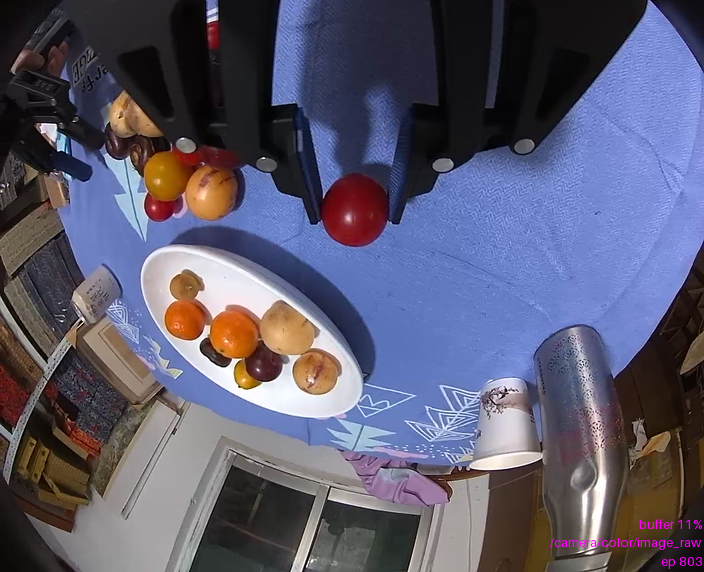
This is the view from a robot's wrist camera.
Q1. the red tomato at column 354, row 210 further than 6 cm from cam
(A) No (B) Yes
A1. B

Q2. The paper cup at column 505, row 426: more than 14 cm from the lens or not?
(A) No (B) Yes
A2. B

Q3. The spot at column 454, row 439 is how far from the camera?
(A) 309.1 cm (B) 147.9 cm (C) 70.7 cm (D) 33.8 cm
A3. D

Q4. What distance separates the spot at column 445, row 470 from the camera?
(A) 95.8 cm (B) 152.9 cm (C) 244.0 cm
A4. A

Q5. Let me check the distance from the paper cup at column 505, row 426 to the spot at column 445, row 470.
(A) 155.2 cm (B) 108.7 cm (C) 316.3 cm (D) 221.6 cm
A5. B

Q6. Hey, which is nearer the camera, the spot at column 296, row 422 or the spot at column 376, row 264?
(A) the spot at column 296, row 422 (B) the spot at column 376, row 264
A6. B

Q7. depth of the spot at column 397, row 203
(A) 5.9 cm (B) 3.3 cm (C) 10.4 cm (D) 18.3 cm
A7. C

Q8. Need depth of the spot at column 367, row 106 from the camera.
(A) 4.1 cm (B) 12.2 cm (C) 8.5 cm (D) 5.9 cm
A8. B

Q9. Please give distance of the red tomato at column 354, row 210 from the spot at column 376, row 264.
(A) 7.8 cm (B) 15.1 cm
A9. A

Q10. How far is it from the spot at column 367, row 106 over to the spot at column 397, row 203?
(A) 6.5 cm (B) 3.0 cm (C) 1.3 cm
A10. A

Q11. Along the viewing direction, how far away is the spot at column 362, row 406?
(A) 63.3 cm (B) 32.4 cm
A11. B

